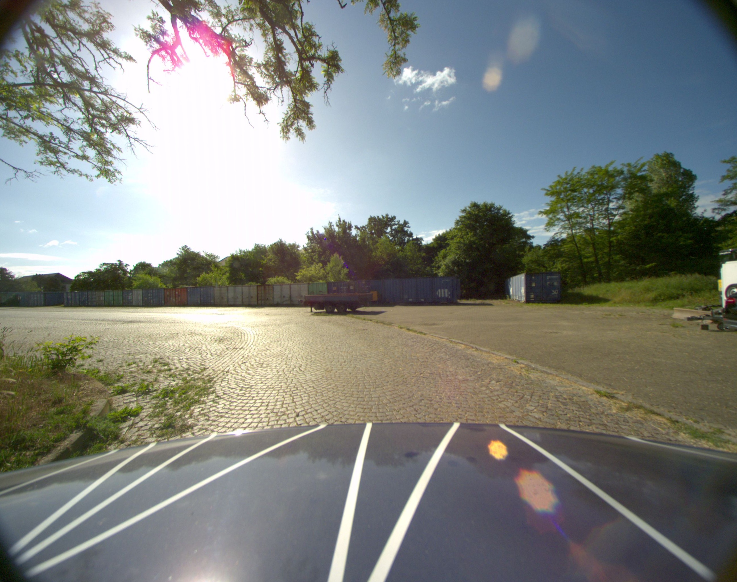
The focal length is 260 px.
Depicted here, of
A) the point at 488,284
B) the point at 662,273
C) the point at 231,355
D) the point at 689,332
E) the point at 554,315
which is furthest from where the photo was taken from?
the point at 488,284

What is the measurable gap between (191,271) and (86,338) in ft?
210

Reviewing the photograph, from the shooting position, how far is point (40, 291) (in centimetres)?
5546

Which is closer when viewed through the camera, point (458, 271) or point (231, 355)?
point (231, 355)

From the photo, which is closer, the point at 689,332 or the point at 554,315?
the point at 689,332

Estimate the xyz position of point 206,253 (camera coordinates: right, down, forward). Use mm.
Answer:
(-44069, -11019, 69894)

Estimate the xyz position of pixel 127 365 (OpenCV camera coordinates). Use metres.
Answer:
(-6.03, 1.77, 6.43)

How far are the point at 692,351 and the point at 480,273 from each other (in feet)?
102

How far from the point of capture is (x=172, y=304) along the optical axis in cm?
3712

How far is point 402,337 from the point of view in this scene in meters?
9.49

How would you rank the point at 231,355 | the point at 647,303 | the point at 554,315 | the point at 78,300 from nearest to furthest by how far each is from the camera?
the point at 231,355 < the point at 554,315 < the point at 647,303 < the point at 78,300

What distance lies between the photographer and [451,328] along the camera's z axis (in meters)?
11.2

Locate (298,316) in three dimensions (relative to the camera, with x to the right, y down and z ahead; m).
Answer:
(-5.22, 1.63, 18.91)

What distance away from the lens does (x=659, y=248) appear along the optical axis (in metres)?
26.3

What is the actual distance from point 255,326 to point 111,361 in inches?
256

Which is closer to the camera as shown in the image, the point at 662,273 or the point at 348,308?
the point at 348,308

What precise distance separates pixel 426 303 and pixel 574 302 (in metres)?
11.6

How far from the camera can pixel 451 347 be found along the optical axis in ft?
24.6

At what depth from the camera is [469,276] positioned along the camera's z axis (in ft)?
116

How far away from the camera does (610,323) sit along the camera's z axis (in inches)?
422

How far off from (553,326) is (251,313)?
2121 centimetres

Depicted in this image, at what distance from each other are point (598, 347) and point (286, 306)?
27.1 metres

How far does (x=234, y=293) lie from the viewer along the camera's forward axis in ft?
108
